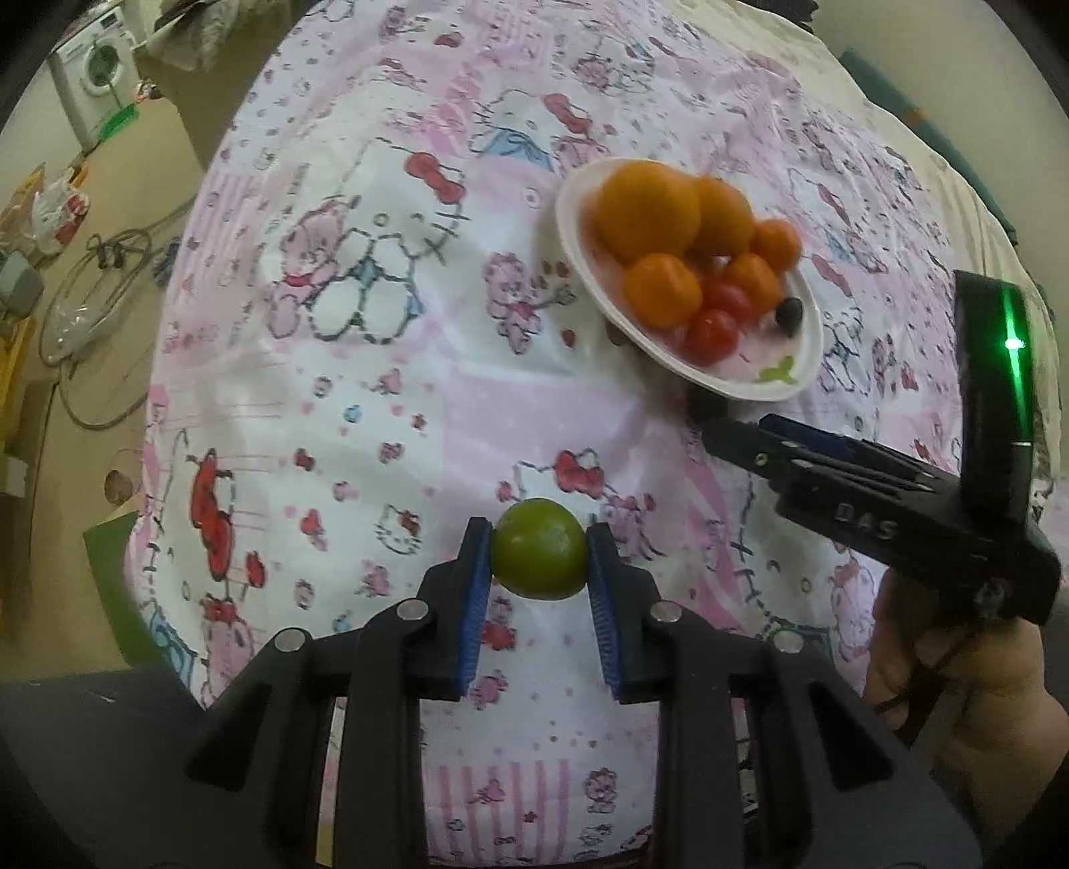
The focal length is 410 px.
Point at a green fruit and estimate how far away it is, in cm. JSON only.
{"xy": [536, 544], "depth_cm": 11.1}
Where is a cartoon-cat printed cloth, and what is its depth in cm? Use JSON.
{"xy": [384, 354], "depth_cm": 16.6}
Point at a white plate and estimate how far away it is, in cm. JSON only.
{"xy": [774, 366], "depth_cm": 22.5}
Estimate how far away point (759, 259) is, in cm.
22.7
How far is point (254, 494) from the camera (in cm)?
13.4
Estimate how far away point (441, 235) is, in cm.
18.6
